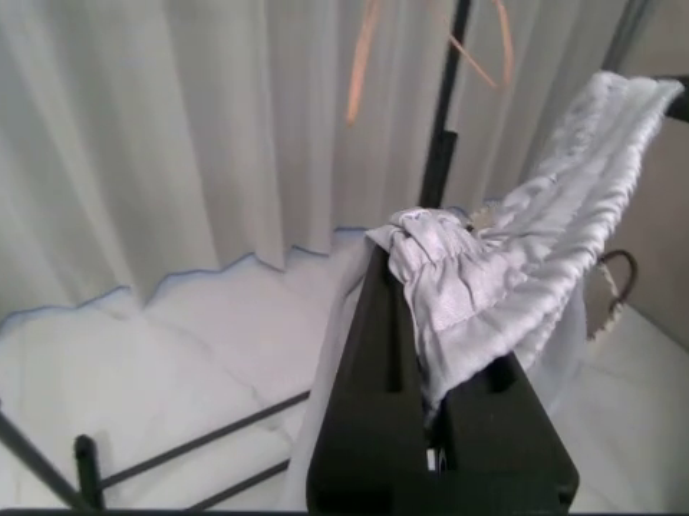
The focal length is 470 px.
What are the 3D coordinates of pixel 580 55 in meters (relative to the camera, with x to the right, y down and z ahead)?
(0.815, -0.701, 1.543)

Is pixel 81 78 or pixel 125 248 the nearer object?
pixel 81 78

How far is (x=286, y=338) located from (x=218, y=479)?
0.42m

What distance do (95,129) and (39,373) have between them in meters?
0.65

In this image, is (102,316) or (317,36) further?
(102,316)

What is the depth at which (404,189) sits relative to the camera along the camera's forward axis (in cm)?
165.5

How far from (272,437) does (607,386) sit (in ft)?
3.11

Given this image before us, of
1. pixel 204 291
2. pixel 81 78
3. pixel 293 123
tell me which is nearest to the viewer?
pixel 81 78

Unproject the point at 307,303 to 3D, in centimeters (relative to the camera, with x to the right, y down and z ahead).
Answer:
(-11.0, 14.1, 145.8)

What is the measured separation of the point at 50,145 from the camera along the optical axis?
1.10 m

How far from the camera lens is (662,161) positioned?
1.34 meters

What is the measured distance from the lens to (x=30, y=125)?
3.478 ft

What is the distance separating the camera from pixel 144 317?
1383 mm

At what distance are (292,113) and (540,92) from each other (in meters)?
0.89

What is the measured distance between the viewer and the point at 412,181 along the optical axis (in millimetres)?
1649

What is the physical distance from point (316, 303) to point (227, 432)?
1.546 ft

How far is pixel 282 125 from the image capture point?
126.0 cm

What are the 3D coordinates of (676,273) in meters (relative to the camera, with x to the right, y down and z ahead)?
(1.035, 0.047, 1.372)

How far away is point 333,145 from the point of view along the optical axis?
4.412 ft

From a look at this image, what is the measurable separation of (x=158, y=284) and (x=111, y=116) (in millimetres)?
529

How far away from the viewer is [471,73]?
1383 mm

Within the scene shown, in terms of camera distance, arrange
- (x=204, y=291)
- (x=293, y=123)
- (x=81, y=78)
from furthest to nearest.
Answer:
(x=204, y=291), (x=293, y=123), (x=81, y=78)

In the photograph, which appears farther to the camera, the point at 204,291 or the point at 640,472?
the point at 204,291
